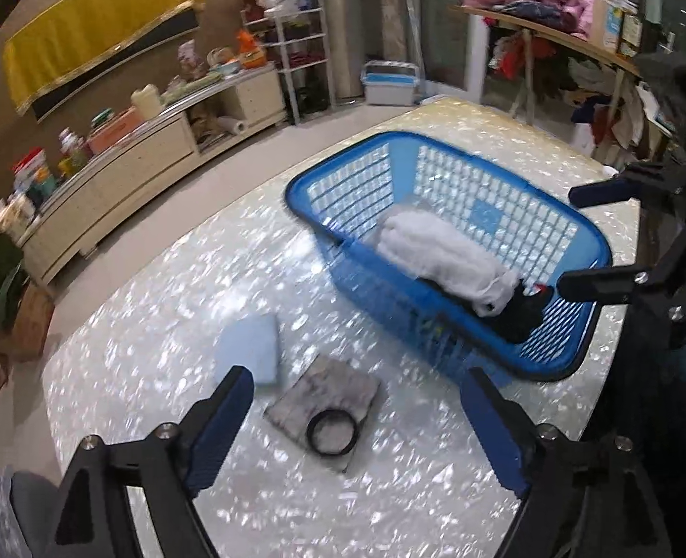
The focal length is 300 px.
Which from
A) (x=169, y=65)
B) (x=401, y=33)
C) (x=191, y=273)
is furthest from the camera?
(x=401, y=33)

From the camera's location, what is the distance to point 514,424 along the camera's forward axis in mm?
68

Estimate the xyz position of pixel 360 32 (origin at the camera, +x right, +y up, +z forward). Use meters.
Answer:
(0.095, 1.577, 1.439)

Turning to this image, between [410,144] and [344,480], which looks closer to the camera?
[344,480]

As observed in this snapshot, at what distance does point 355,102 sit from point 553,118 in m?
1.563

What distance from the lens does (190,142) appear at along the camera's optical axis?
1.255 m

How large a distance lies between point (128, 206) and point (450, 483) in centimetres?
159.3

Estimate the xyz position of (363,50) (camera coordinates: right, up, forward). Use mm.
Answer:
(119, 1499, 1551)

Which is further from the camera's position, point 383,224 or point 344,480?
point 383,224

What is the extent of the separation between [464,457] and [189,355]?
0.306 meters

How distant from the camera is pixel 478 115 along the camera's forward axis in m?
0.619

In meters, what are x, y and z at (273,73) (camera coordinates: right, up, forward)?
(-0.393, 1.127, 1.339)

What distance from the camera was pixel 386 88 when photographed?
5.205 feet

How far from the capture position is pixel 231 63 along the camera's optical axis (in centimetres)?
120.5

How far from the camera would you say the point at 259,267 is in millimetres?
373

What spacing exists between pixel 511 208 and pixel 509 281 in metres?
0.081

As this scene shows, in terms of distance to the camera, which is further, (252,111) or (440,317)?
(252,111)

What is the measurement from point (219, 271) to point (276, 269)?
83 millimetres

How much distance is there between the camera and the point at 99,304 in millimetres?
930

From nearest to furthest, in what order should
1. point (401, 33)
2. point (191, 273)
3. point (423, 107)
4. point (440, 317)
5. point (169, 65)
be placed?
1. point (440, 317)
2. point (191, 273)
3. point (423, 107)
4. point (169, 65)
5. point (401, 33)

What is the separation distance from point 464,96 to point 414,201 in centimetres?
193.3

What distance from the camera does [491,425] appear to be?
0.076 meters

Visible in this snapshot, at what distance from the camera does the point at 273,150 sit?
142.2 centimetres
